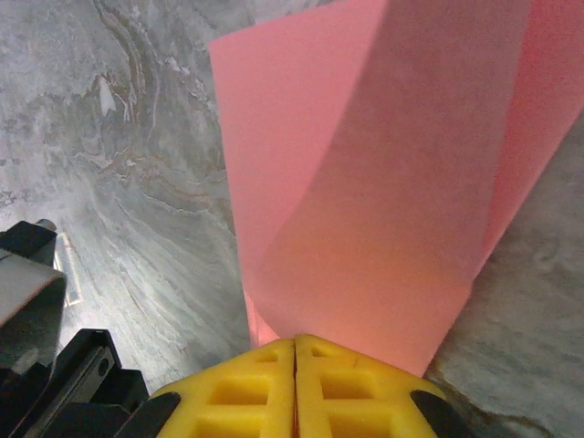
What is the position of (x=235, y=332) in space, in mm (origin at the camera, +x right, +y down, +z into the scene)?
(-20, 40, 124)

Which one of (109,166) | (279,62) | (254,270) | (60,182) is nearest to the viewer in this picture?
(279,62)

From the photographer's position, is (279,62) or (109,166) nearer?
(279,62)

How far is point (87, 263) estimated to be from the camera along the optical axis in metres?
0.29

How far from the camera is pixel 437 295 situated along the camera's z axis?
0.07 meters

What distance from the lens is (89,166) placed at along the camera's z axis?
0.22m

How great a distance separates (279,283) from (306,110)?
0.05 m

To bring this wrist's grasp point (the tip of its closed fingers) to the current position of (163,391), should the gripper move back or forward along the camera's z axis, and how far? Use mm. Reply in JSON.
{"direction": "back", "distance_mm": 28}

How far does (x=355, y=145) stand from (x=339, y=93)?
1.1 centimetres

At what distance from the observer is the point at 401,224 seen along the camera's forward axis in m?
0.07

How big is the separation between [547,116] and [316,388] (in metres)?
0.06

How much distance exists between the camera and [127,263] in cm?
20.4

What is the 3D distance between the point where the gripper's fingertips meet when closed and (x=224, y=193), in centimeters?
5.2

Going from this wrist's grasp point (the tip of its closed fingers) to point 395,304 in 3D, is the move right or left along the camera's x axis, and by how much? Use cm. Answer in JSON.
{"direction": "right", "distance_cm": 2.0}

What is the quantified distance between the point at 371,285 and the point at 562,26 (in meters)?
0.05

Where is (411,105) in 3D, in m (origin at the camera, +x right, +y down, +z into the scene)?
(0.021, -0.020, 0.062)

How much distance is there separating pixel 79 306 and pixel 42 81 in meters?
0.22

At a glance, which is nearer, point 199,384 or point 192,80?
point 199,384

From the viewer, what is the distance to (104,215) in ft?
0.72

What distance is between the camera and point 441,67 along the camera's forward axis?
0.06m

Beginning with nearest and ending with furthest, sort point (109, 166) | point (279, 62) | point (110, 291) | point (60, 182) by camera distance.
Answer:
point (279, 62)
point (109, 166)
point (110, 291)
point (60, 182)

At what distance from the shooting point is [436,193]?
2.44 inches

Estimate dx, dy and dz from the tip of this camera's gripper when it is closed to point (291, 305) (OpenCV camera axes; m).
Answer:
(-0.002, -0.012, 0.004)

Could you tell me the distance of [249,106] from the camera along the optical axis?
94 mm

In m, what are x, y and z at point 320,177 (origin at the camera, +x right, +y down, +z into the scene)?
(0.006, -0.009, 0.081)

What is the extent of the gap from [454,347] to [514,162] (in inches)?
1.32

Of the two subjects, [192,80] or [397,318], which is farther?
[192,80]
